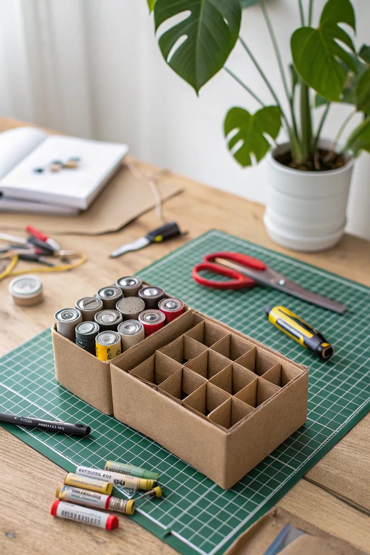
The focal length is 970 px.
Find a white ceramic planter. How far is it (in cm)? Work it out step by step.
Pixel: (306, 204)
Edge pixels: (308, 251), (321, 141)
Apparent size = √((321 − 308)² + (251 − 141)²) = 111 px
Real size ≈ 12.3 cm
Depth = focal length × real size / apparent size = 970 × 12.3 / 111 = 107.5 cm
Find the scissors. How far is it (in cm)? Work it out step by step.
Pixel: (254, 276)
Edge pixels: (197, 264), (344, 306)
Apparent size = √((344 − 197)² + (306 − 264)²) = 153 px
Real size ≈ 16.5 cm
Depth = focal length × real size / apparent size = 970 × 16.5 / 153 = 104.6 cm
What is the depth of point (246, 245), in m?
1.13
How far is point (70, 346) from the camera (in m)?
0.86
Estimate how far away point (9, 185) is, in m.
1.18
